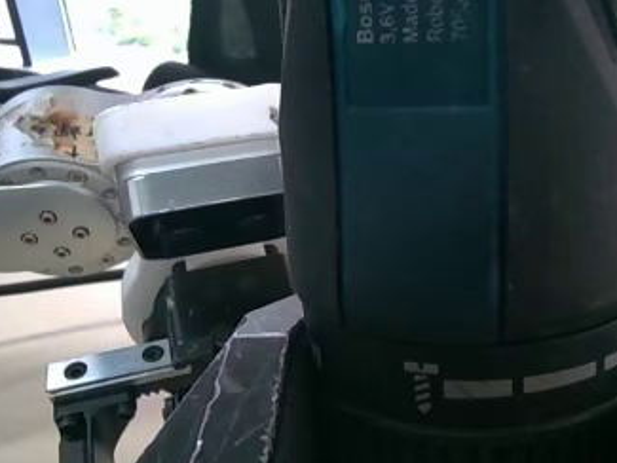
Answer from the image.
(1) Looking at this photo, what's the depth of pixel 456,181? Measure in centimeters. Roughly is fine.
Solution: Around 6 centimeters.
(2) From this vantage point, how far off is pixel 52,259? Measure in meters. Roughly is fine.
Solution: I'd say 0.28 meters.
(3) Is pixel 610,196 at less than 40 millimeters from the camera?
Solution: no
